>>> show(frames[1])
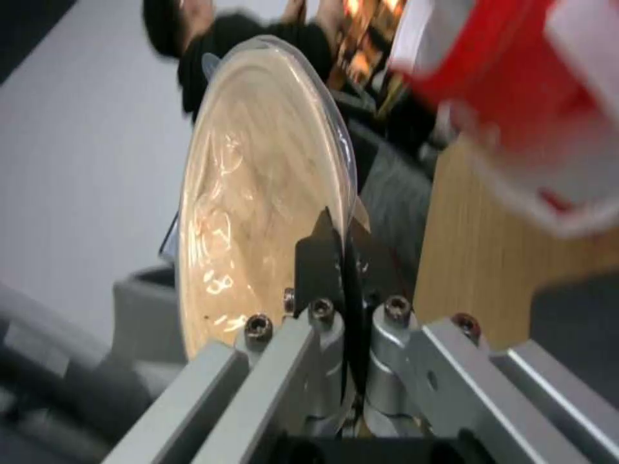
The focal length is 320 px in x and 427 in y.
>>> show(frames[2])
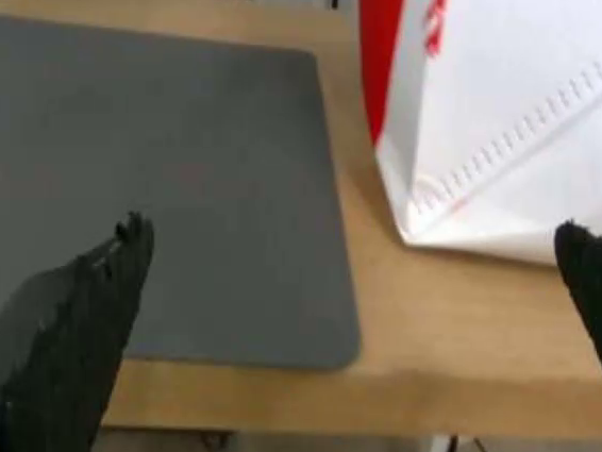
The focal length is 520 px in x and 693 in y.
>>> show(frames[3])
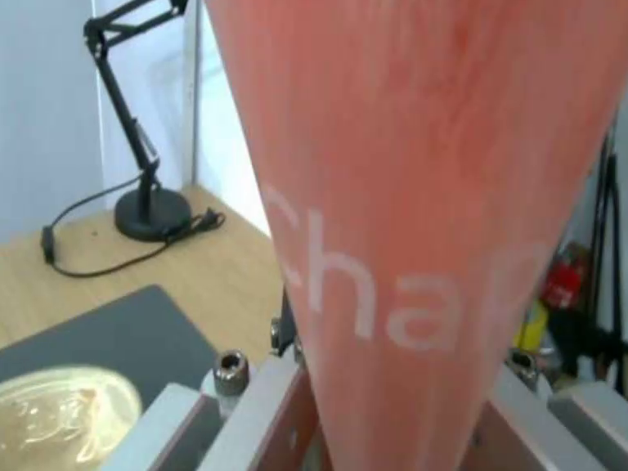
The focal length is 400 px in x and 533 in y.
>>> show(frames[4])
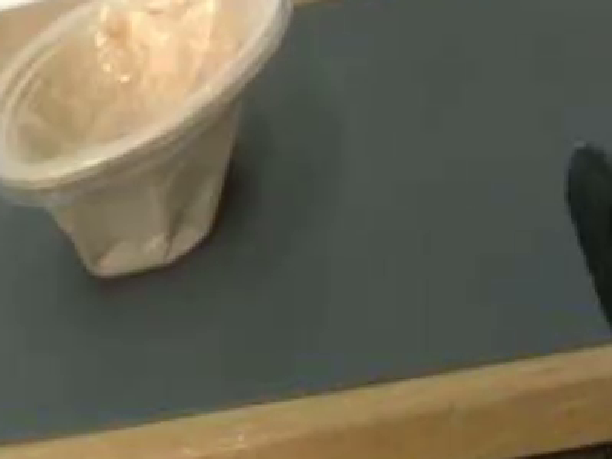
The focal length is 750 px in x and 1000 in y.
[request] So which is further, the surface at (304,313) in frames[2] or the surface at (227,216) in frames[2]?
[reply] the surface at (227,216) in frames[2]
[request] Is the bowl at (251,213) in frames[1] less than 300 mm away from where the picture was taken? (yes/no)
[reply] yes
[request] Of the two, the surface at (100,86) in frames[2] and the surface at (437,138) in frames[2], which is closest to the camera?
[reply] the surface at (437,138) in frames[2]
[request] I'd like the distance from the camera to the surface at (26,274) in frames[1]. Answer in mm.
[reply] 2228 mm
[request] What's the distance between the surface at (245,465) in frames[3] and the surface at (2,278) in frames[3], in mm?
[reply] 637 mm
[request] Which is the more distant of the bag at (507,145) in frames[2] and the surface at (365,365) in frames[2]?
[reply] the bag at (507,145) in frames[2]
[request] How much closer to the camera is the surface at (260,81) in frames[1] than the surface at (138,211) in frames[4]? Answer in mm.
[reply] 142 mm
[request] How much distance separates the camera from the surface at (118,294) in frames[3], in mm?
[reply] 564 mm
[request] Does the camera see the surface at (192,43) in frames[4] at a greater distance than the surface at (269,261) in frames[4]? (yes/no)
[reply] yes
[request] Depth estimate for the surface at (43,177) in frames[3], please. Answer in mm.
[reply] 1040 mm
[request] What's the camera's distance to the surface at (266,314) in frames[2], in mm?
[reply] 181 mm
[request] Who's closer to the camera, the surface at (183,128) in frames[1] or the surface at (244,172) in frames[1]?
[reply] the surface at (244,172) in frames[1]
